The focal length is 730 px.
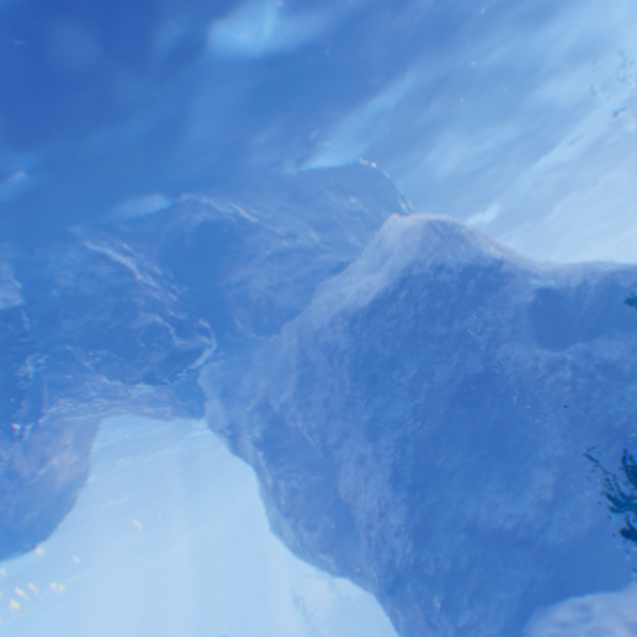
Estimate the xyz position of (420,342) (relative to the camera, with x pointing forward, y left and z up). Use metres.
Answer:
(12.13, -1.76, -0.44)

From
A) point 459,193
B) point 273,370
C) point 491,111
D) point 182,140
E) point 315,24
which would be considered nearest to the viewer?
point 315,24

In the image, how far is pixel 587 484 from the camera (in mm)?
11458

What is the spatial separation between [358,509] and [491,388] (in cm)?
310

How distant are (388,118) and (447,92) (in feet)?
5.03

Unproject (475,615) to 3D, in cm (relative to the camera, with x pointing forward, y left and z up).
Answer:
(1162, -266, -501)

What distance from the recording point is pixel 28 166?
11.2 m

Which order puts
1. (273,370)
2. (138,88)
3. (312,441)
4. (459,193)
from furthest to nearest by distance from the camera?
(459,193) > (273,370) > (312,441) > (138,88)

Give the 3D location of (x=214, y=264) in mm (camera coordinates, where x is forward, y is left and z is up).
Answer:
(13928, 1778, 895)

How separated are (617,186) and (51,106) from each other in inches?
1176

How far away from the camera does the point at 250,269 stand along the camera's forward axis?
542 inches

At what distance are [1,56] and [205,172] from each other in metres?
4.76

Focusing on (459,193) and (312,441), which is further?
(459,193)

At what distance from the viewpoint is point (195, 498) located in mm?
48941

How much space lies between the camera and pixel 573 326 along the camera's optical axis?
37.2ft

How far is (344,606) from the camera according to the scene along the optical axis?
110 ft

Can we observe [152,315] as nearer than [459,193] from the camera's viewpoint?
Yes

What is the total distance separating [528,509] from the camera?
11.7 meters

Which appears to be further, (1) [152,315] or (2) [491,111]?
(2) [491,111]

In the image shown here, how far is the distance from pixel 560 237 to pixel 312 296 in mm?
27349

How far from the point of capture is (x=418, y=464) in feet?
40.2

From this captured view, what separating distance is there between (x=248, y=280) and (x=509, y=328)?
16.0ft

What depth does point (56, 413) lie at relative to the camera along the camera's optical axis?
14685 mm
